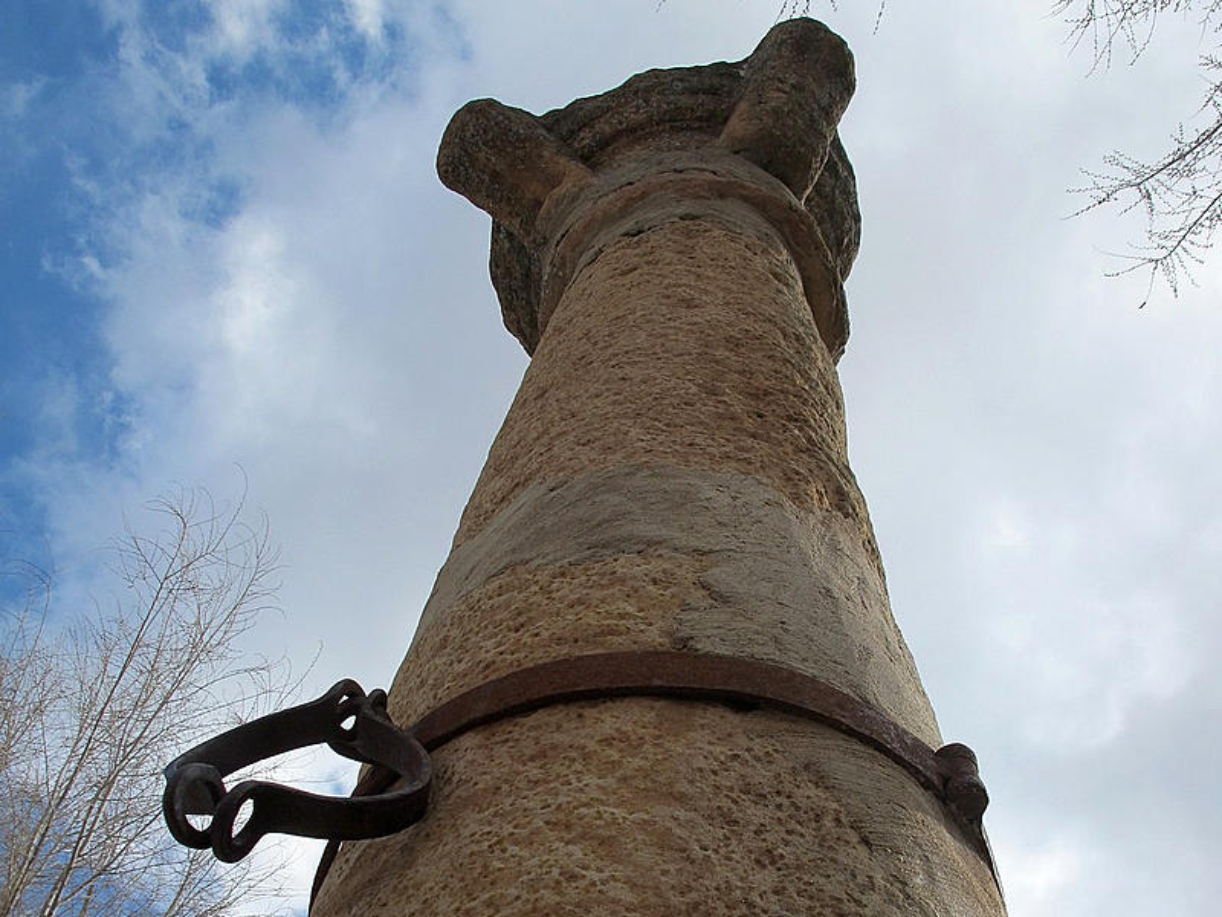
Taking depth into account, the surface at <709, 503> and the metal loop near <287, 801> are four hundred sixteen millimetres apart.
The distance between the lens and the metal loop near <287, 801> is one thousand forty-two millimetres.
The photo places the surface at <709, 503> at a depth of one thousand three hundred nine millimetres.
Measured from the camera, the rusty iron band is one thousand one hundred nineteen millimetres away.
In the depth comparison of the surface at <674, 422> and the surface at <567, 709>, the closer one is the surface at <567, 709>.
